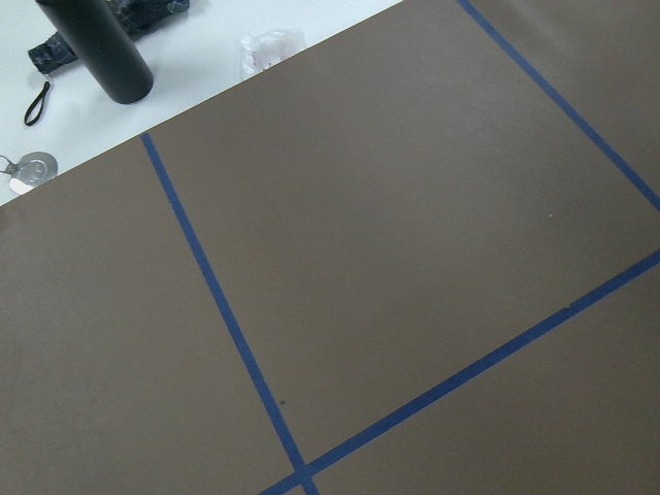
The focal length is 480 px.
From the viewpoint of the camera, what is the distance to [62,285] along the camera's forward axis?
0.490 meters

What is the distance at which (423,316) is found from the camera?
43.7 cm

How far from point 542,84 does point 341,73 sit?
217mm

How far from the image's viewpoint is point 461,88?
519 mm

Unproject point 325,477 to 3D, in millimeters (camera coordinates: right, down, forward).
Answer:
(-4, 190, 399)

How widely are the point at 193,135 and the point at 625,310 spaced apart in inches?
18.35

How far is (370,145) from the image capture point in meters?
0.506

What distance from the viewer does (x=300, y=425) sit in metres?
0.416

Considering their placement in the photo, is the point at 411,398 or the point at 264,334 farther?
the point at 264,334

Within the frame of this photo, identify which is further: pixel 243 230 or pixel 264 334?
pixel 243 230

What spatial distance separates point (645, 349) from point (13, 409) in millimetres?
572

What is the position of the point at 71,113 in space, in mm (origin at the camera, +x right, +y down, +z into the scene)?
(-379, -199, 700)

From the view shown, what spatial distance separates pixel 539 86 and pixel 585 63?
57mm

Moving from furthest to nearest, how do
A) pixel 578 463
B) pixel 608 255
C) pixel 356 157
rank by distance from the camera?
pixel 356 157, pixel 608 255, pixel 578 463

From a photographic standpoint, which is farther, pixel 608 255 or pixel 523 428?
pixel 608 255

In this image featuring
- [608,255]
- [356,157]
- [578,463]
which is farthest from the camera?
[356,157]

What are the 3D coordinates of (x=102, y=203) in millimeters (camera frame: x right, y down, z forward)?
(-247, -50, 520)

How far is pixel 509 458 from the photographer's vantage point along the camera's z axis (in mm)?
387

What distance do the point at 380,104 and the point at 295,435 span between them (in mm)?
348

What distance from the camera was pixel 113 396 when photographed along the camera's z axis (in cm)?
44.3

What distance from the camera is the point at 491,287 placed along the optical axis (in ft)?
1.440

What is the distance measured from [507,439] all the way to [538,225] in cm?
19.7

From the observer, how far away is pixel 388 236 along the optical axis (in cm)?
46.8
